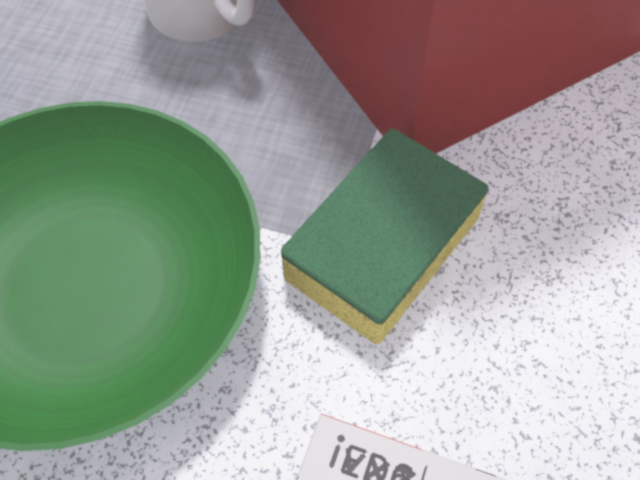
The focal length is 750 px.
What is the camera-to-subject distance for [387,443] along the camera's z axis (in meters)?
0.299

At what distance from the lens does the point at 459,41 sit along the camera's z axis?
0.364 metres

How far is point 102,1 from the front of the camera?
0.509 metres

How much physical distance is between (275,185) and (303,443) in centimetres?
15.0

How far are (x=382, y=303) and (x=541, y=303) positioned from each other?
9.4 centimetres

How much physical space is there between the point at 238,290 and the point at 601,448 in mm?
191

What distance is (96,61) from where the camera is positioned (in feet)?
1.584

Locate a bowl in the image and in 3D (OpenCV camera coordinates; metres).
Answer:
(114, 268), at (-0.111, 0.015, 0.405)

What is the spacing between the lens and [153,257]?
408 mm

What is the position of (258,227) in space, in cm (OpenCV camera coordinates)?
(-3.1, -0.6, 37.6)

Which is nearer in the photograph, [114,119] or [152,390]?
[152,390]

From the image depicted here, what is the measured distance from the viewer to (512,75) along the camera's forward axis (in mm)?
418

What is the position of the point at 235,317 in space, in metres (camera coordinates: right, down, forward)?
(-0.040, 0.037, 0.356)

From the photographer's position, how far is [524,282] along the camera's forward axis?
1.323 ft

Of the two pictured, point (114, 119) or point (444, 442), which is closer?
point (444, 442)

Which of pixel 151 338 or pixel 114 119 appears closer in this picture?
pixel 151 338

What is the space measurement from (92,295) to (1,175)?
88 millimetres

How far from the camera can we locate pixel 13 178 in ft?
1.372
